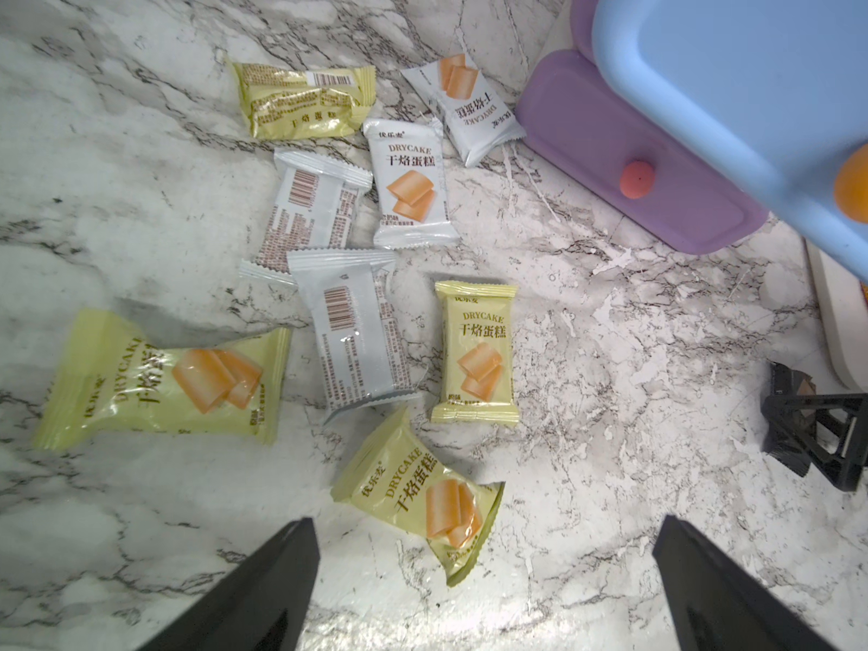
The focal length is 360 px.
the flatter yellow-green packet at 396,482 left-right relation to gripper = Left
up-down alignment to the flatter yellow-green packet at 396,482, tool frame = Down 58 millimetres
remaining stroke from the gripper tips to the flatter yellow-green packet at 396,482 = 69 millimetres
